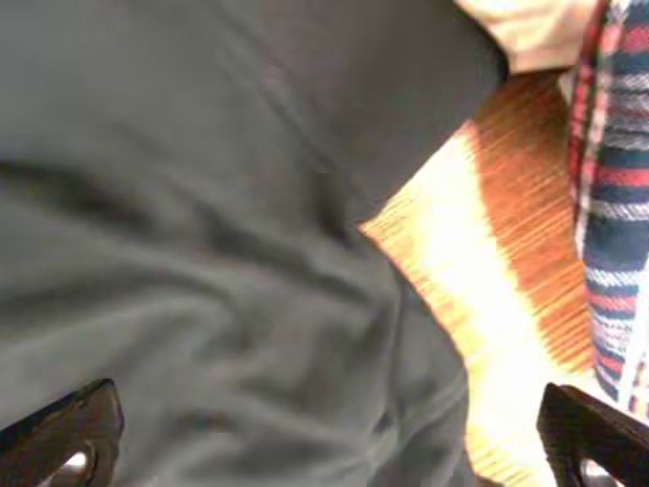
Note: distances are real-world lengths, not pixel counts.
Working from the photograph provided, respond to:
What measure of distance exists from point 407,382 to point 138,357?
11.6 cm

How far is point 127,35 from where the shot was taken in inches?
5.49

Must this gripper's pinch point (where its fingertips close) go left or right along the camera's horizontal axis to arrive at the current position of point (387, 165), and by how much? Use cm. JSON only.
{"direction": "right", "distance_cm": 2.0}

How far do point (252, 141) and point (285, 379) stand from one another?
0.336 feet

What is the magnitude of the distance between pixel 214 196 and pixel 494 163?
4.10 inches

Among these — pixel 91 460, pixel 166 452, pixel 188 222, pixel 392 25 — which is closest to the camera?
pixel 91 460

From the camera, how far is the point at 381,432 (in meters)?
0.203

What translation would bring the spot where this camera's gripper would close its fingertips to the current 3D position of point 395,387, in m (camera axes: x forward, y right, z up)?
(0.101, 0.029, -0.030)

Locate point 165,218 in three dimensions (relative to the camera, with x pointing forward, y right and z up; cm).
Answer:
(16.2, -5.8, 0.9)

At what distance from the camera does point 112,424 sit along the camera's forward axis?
0.301 feet

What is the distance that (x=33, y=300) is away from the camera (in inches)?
6.74

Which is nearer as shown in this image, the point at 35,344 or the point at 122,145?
the point at 122,145

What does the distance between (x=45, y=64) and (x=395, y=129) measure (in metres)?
0.116

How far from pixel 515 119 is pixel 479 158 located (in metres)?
0.018

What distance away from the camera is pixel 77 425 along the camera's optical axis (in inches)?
3.10

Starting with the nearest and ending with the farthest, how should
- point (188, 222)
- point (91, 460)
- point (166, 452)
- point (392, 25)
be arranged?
point (91, 460)
point (392, 25)
point (188, 222)
point (166, 452)

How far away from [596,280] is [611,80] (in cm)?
6.8

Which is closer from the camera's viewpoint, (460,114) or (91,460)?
(91,460)

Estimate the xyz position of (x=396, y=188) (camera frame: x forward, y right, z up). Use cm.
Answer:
(16.2, 2.7, 2.0)

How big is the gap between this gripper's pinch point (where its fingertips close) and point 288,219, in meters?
0.084

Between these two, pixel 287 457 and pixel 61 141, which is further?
pixel 287 457

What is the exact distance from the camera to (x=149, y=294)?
0.568ft

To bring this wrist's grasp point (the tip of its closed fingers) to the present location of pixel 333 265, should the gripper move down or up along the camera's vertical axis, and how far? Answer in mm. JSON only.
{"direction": "up", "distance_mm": 26}

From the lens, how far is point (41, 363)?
7.15 inches

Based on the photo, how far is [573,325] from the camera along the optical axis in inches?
7.45

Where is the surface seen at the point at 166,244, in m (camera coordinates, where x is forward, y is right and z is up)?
(0.166, -0.059, 0.000)

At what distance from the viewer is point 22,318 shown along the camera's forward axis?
174 mm
